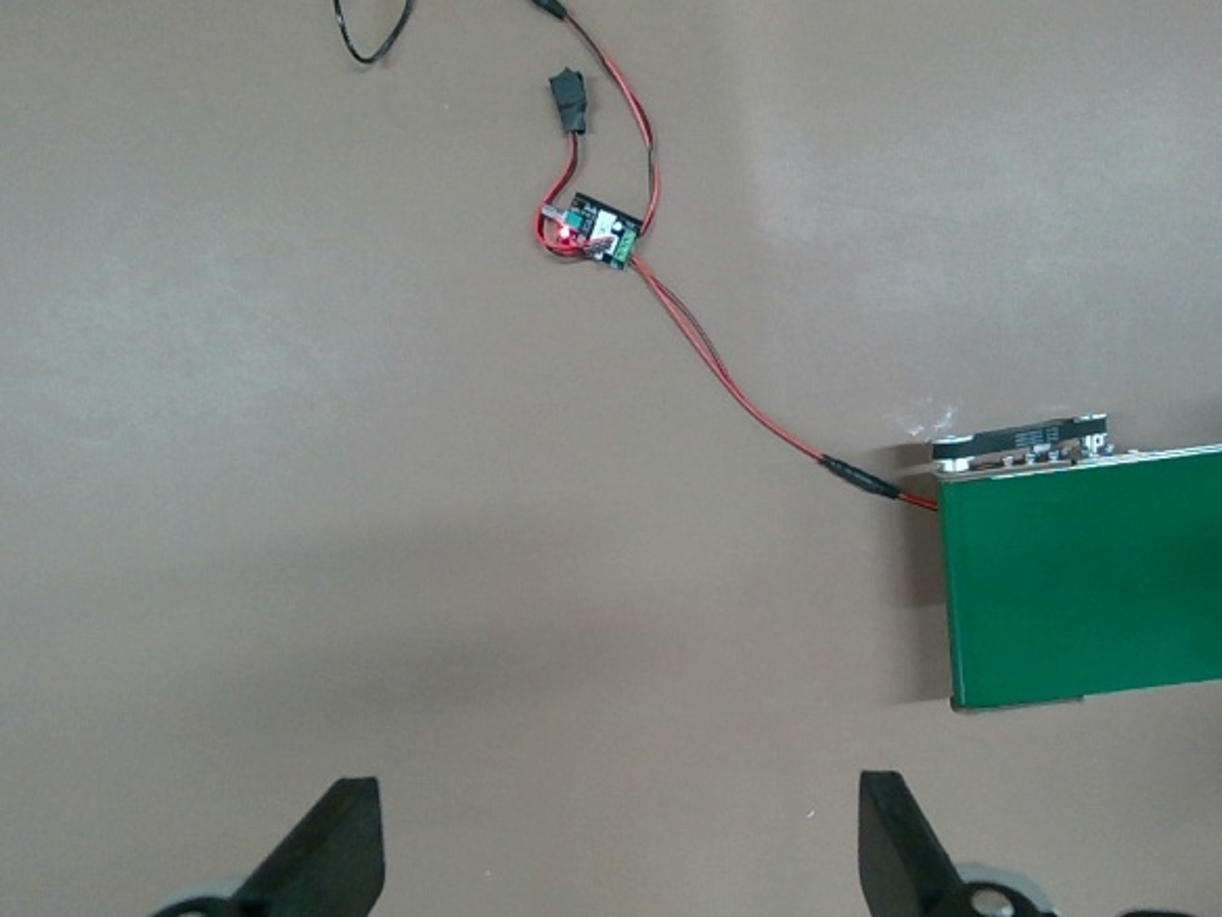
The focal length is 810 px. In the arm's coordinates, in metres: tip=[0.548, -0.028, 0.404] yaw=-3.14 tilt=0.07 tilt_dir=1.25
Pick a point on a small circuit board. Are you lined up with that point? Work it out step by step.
Small circuit board: at (593, 233)
Spot straight below the gripper: (675, 483)
Error right in the picture ≈ -0.053 m
Error up in the picture ≈ 0.169 m
Picture right, in the arm's axes = (cos(yaw), sin(yaw)) = (cos(-3.14), sin(-3.14)) = (-1.000, -0.002)
Picture up, in the arm's axes = (-sin(yaw), cos(yaw)) = (0.002, -1.000)
Move = error right * picture right + error up * picture up = -0.053 * (-1.000, -0.002) + 0.169 * (0.002, -1.000) = (0.053, -0.169) m
New position = tip + move = (0.548, -0.028) + (0.053, -0.169) = (0.601, -0.197) m
Distance to move = sqrt(0.053^2 + (-0.169)^2) = 0.177 m
Lined up (within 0.02 m)? 0.177 >= 0.02, so no
